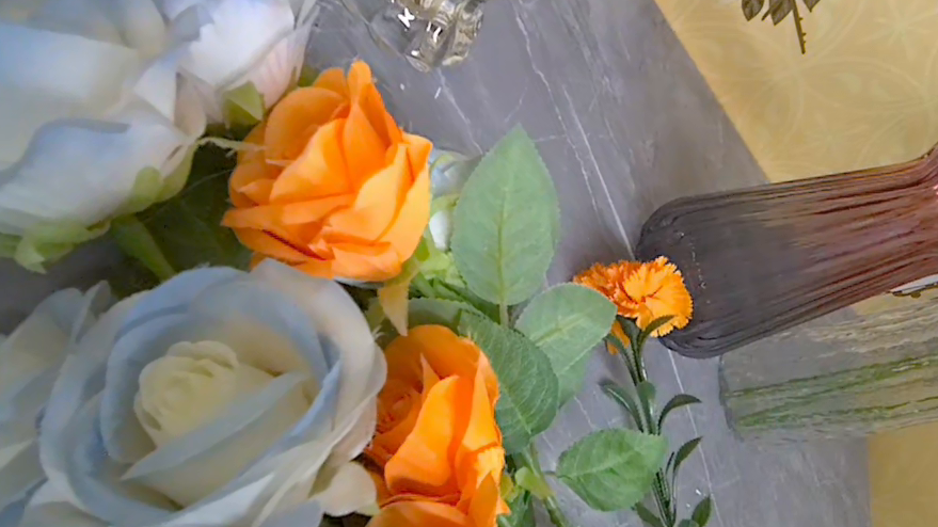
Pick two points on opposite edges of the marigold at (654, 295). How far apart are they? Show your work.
True size ≈ 5.8 cm
Edges: (613, 263), (688, 322)
Apparent size = sqrt((688 - 613)^2 + (322 - 263)^2) = 95 px
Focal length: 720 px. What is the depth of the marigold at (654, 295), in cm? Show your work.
Depth = focal length * true size / apparent size = 720 * 5.8 / 95 = 44.0 cm
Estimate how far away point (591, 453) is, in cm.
29.8
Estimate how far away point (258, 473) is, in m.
0.153
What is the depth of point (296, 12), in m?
0.225
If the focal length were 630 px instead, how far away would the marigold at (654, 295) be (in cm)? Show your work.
Depth = focal length * true size / apparent size = 630 * 5.8 / 95 = 38.5 cm
